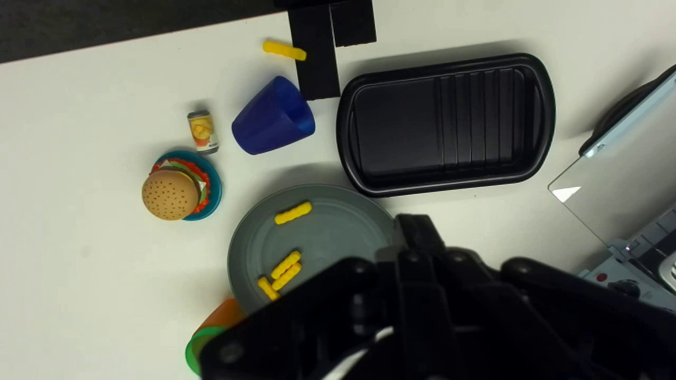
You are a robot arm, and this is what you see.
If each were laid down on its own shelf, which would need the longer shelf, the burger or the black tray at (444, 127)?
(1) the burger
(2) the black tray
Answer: (2)
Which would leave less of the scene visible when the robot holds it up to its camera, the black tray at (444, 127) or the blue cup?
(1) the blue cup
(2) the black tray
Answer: (2)
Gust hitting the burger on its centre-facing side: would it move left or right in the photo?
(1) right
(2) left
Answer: (2)
